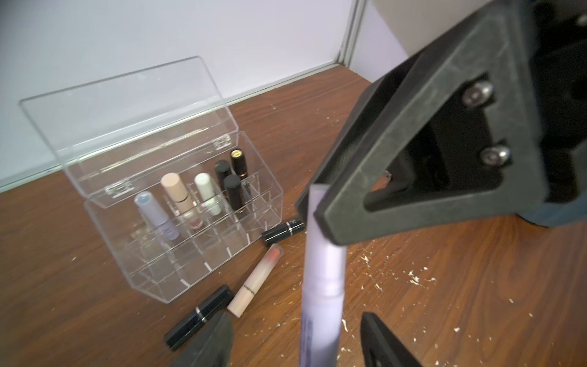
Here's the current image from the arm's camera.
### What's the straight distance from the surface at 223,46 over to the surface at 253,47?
6.9 cm.

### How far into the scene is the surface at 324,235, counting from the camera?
7.3 cm.

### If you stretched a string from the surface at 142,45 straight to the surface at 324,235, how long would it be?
45.5 cm.

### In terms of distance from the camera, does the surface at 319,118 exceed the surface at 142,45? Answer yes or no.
Yes.

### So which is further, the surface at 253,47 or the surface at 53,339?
The surface at 253,47.

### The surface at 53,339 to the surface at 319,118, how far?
51.7 cm.

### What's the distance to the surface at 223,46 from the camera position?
42.5 cm.

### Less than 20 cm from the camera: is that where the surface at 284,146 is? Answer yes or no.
No.

